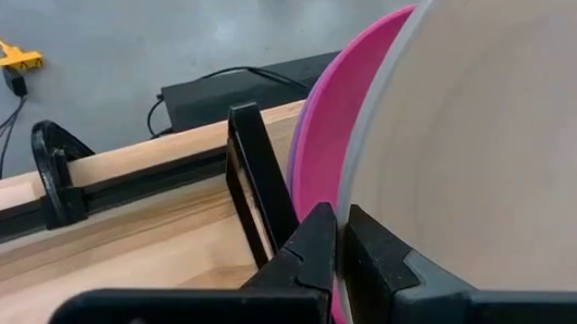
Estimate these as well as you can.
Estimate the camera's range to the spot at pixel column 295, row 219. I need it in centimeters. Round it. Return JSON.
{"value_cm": 13}
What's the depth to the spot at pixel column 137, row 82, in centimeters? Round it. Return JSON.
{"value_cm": 120}
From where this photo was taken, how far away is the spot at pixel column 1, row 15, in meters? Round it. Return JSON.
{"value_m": 1.16}
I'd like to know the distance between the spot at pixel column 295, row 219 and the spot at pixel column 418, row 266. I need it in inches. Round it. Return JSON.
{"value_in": 3}
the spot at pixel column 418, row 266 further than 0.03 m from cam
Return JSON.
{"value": true}
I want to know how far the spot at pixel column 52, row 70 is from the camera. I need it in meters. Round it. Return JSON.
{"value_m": 1.15}
